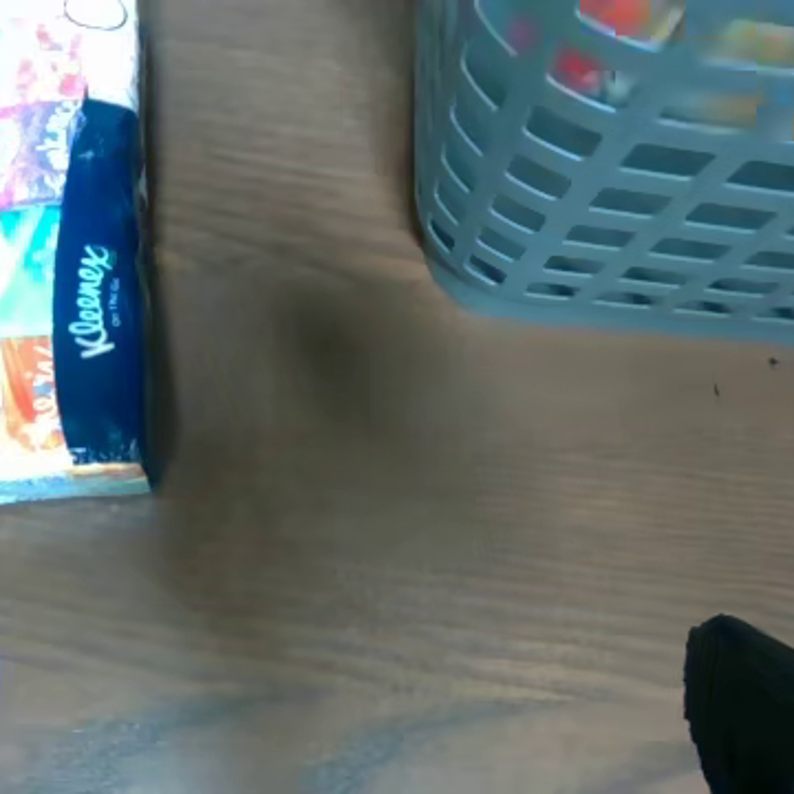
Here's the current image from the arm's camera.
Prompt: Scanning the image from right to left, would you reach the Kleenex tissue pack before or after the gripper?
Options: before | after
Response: after

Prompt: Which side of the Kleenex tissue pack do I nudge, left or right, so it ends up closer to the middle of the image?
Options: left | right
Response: left

